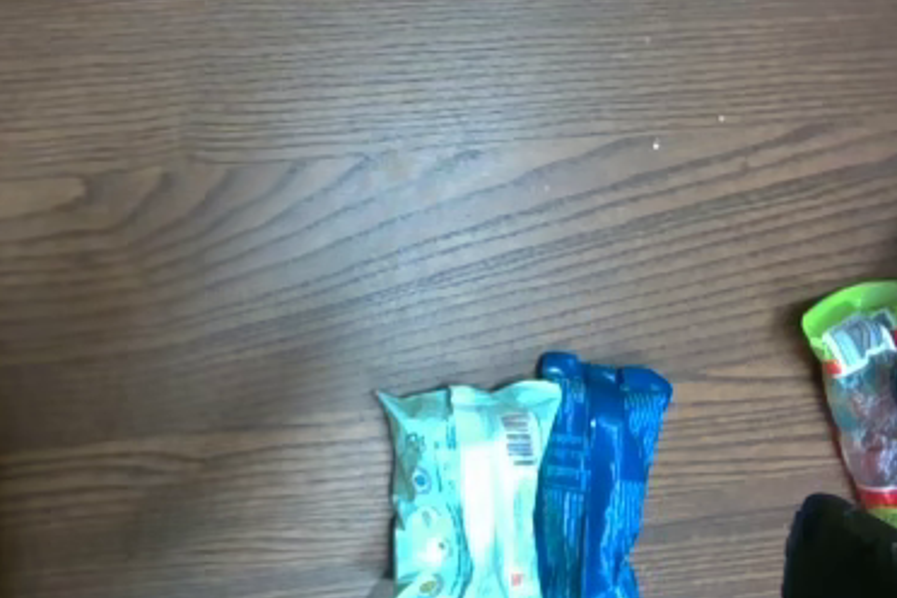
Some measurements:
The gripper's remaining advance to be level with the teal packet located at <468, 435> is 21.2 cm.
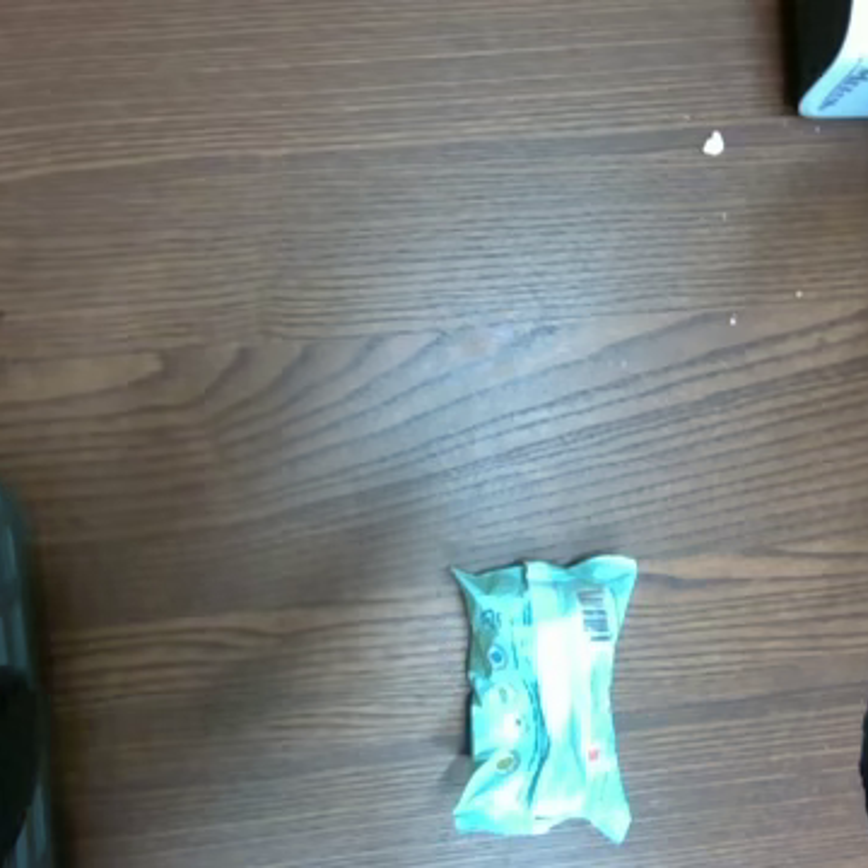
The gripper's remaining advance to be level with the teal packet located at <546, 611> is 21.2 cm.
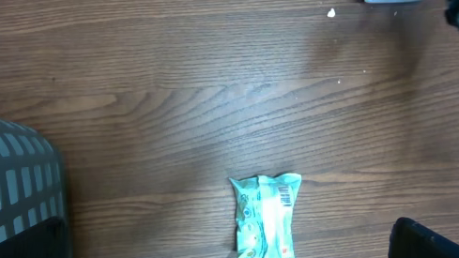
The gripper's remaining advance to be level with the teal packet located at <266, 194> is 21.2 cm.
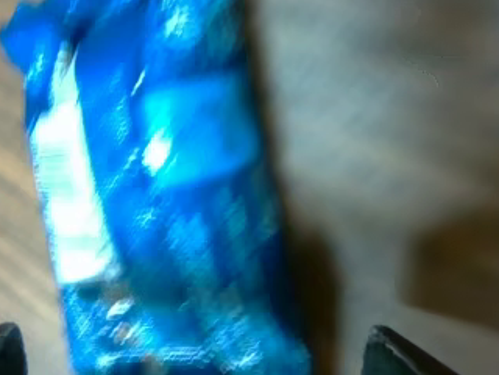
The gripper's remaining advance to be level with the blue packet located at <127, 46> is 1.8 cm.
